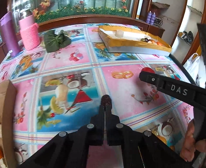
(1) The spot at (34, 93) is how far from the camera?
[A] 10 centimeters
[B] 15 centimeters
Solution: B
(2) Hey, which is nearer the camera, the small dark reddish-brown fruit seen at (106, 100) or the table seen at (81, 67)?
[A] the small dark reddish-brown fruit
[B] the table
Solution: A
(3) Tell me the distance between the small dark reddish-brown fruit seen at (106, 100) and the table seen at (81, 67).
[A] 10 centimeters
[B] 5 centimeters
Solution: A
